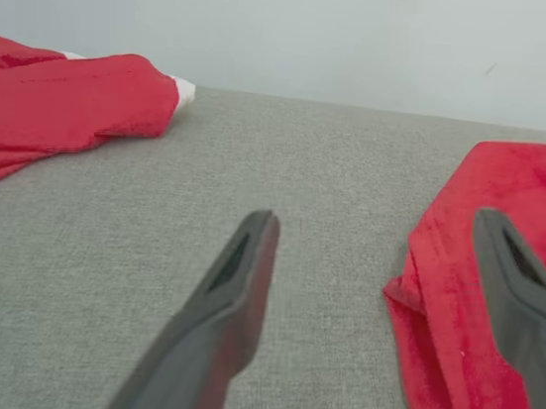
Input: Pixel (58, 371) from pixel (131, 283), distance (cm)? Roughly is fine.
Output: 5cm
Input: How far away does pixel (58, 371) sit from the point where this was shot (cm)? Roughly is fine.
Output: 21cm
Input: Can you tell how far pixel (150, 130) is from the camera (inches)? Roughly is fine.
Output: 13in
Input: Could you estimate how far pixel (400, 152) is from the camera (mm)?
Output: 359mm
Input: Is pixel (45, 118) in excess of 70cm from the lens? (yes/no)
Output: No
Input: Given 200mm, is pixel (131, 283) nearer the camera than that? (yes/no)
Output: No
